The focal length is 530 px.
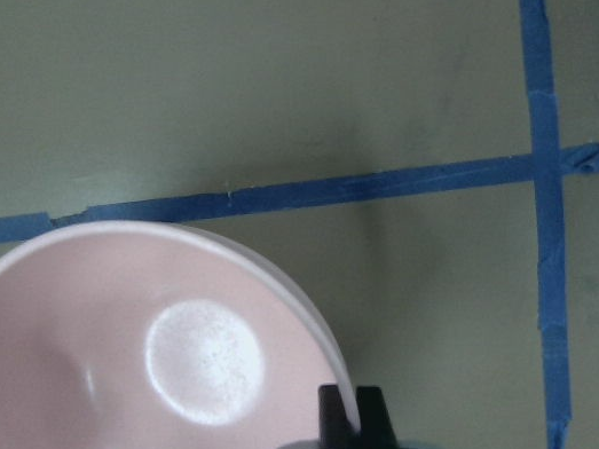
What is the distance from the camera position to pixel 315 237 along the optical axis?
20.0cm

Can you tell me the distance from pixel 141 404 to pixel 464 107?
0.525 feet

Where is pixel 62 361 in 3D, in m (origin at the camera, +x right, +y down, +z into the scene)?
(-0.081, 0.047, 0.182)

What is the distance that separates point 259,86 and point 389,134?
1.99 inches

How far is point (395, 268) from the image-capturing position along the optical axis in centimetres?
20.0

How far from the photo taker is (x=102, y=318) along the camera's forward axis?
0.187 m

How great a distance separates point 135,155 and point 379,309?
109 mm

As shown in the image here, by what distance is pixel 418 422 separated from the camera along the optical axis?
0.208 m

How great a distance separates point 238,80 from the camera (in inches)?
7.62

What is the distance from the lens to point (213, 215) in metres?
0.201

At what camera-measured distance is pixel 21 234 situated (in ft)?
0.679

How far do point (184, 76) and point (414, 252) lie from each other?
0.106 m

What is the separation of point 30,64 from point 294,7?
99mm

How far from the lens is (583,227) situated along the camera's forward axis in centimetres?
19.3

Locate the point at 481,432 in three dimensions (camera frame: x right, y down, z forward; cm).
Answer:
(7.1, 8.2, 20.7)

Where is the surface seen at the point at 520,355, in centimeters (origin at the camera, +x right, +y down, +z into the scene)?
(8.5, 5.0, 20.1)

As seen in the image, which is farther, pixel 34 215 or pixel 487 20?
pixel 34 215

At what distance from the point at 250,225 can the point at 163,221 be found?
3.3cm

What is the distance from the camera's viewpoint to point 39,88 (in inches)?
7.82
